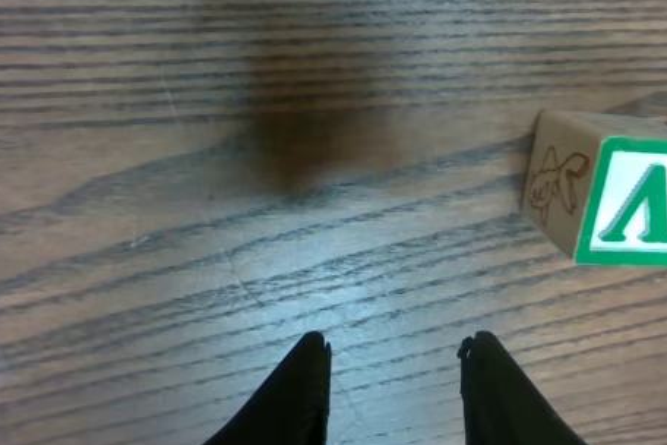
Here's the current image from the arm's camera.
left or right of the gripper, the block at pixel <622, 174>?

right

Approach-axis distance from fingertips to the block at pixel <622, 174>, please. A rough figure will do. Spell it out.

two centimetres

